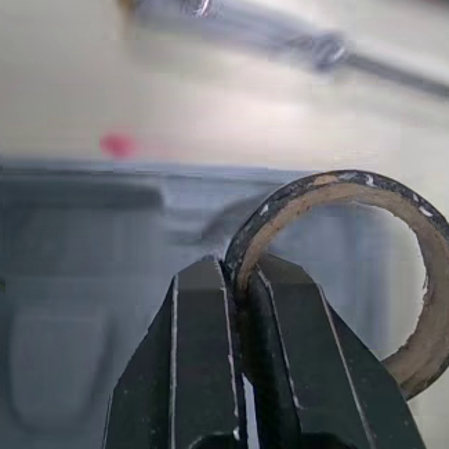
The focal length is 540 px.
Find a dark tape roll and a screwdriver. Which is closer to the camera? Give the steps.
Dark tape roll: at (423, 357), depth ≈ 8.5 cm
Screwdriver: at (232, 21), depth ≈ 17.6 cm
Comparison: 8.5 < 17.6
Closer: dark tape roll
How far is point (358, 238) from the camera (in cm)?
15.2
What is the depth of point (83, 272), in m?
0.155
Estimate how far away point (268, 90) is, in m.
0.173
